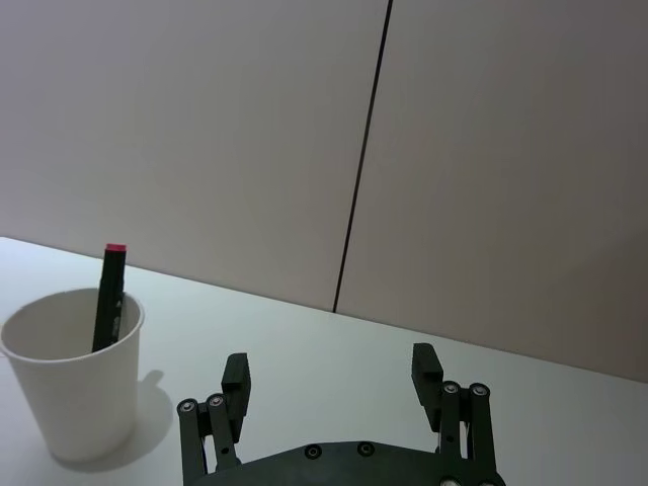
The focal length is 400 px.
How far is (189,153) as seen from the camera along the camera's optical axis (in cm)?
47.8

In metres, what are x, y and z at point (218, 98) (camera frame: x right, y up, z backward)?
(-0.116, 0.162, -0.444)

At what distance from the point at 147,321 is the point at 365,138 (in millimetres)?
329

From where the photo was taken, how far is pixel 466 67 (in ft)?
1.260

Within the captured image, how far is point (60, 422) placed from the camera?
0.276 meters

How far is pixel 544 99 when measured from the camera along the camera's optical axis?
1.255 ft

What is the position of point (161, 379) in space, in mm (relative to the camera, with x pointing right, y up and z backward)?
(-161, -136, -398)

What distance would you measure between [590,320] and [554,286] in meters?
0.066

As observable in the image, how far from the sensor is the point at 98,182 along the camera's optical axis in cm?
51.9

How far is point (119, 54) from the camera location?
0.443 metres

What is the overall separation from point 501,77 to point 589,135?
104 millimetres

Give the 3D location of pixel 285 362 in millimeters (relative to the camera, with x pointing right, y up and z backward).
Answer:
(-41, -133, -445)

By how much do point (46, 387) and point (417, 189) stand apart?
0.374m

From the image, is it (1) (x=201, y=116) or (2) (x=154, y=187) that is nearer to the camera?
(1) (x=201, y=116)

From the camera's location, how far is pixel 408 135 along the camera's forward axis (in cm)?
42.2

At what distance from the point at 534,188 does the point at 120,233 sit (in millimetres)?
519

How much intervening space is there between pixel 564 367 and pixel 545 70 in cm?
35.8

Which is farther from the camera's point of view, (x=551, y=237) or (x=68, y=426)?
(x=551, y=237)

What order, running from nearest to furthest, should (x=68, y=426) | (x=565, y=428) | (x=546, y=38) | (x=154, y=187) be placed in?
1. (x=68, y=426)
2. (x=546, y=38)
3. (x=565, y=428)
4. (x=154, y=187)

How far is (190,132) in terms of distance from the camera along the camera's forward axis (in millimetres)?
467

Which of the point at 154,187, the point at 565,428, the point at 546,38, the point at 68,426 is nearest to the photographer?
the point at 68,426

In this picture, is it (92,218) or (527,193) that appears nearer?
(527,193)

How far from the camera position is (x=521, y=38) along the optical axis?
0.365 metres
